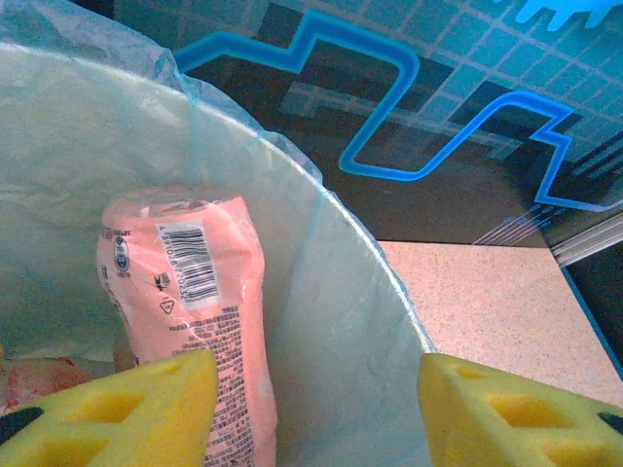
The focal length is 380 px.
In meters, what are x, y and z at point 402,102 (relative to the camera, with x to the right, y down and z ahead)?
(0.084, -0.121, 0.350)

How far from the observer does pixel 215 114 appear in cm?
15.7

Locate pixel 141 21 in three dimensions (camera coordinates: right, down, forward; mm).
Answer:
(-108, -134, 238)

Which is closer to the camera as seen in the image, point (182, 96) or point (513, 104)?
point (182, 96)

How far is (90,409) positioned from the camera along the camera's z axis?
6.7 centimetres

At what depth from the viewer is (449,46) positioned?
12.03 inches

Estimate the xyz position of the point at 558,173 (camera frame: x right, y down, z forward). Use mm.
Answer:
(353, -85, 536)

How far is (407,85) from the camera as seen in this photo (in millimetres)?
332

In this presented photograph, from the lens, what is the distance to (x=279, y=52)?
0.911 ft

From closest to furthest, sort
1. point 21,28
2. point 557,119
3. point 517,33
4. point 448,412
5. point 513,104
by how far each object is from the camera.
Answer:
point 448,412 → point 21,28 → point 517,33 → point 513,104 → point 557,119

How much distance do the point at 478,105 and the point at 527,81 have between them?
1.85 inches

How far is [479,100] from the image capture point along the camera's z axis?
37.0 cm

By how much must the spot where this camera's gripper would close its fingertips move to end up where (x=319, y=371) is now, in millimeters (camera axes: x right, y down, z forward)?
(3, 33, 92)

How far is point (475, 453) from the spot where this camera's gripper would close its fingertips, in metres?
0.040

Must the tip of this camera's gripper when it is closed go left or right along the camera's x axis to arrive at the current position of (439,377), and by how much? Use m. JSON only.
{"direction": "right", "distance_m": 0.025}

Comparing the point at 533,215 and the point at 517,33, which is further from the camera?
the point at 533,215

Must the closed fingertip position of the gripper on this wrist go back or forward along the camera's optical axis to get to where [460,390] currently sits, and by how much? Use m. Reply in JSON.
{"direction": "back", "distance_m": 0.024}

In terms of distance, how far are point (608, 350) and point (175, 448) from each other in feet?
3.052

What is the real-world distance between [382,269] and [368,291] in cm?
1.1

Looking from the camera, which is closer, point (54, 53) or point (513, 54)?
point (54, 53)

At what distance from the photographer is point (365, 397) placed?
0.161 metres

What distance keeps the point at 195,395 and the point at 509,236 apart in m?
0.752

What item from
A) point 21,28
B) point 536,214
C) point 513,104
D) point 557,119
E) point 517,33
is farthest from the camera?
point 536,214

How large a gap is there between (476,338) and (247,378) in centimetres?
52.6

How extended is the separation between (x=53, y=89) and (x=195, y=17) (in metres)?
0.133

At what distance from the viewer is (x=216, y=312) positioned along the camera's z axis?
14.5cm

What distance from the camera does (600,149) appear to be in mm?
500
